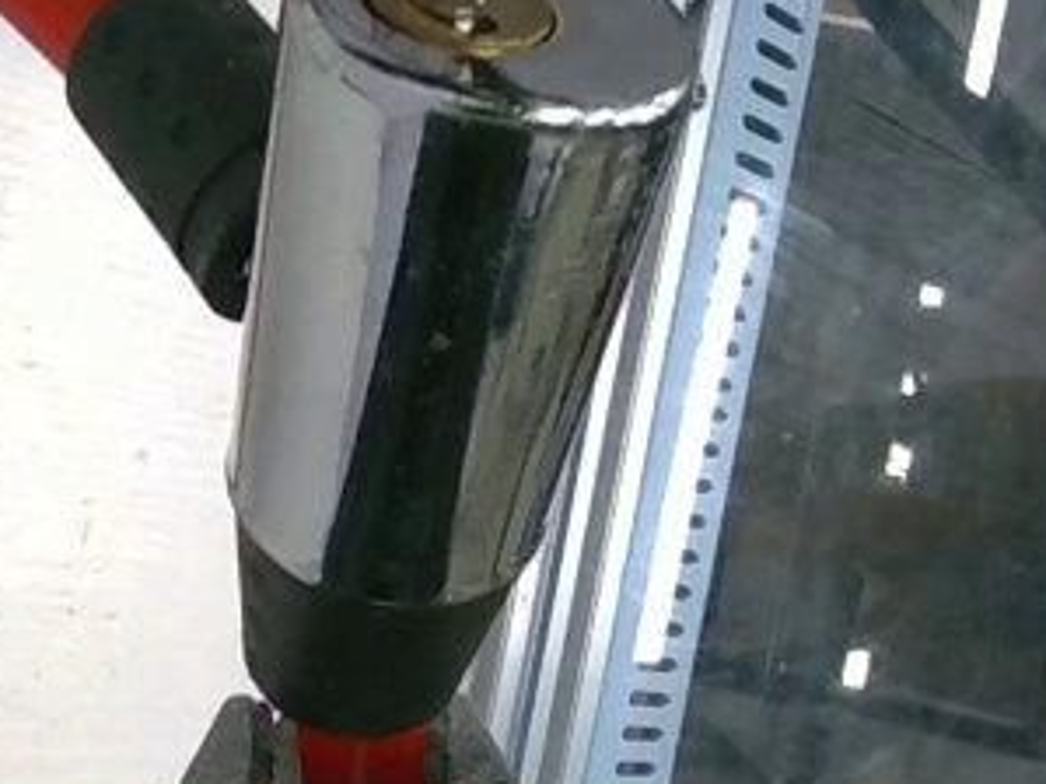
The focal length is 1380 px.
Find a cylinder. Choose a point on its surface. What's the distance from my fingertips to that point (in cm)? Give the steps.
Where the fingertips would meet: at (370, 730), depth ≈ 14.9 cm
Cylinder: at (463, 183), depth ≈ 7.7 cm
Forward = object depth − fingertip depth = 7.7 − 14.9 = -7.2 cm
Right of the fingertips ≈ 0.5 cm
Down from the fingertips ≈ -3.9 cm
Distance = √(forward² + right² + down²) = √((-7.2)² + 0.5² + (-3.9)²) = 8.2 cm
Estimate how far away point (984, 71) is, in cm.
46.8
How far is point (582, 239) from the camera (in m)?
0.081
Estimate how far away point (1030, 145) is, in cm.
49.0
